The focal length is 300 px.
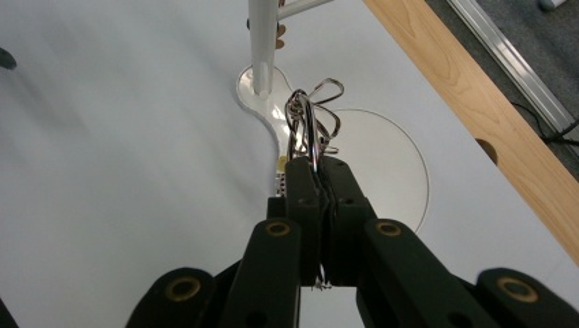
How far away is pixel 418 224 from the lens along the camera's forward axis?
0.318 m

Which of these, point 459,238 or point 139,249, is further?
point 459,238

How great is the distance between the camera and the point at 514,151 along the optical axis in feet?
1.225

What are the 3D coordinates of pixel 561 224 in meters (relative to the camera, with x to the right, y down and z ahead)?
(0.334, 0.075, 0.361)

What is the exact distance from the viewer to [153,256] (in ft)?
0.994

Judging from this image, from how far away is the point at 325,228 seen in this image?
3.38 inches

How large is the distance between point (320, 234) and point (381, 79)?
31.1 centimetres

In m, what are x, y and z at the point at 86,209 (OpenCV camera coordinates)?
(-0.209, 0.048, 0.304)

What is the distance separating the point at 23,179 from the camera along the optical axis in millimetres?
304

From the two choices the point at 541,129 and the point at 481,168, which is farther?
the point at 541,129

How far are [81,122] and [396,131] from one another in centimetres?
34.4

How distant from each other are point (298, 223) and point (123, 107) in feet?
1.027

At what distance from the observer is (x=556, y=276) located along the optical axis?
332 millimetres

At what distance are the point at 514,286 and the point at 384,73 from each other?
0.332m

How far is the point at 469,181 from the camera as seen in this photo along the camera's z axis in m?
0.340

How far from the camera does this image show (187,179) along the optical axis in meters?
0.317

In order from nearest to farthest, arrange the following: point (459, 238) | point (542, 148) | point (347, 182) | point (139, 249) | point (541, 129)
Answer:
point (347, 182)
point (139, 249)
point (459, 238)
point (542, 148)
point (541, 129)

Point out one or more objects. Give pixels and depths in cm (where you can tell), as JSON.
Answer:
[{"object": "post", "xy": [262, 41], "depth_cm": 22.2}, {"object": "cords", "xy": [310, 126]}]
